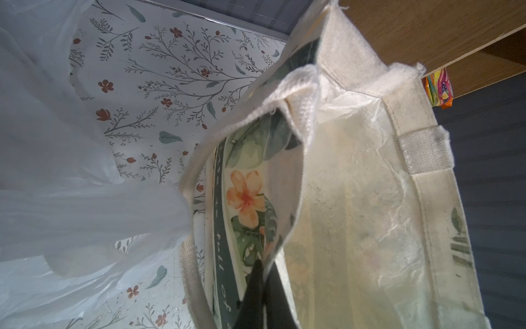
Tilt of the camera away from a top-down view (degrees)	33
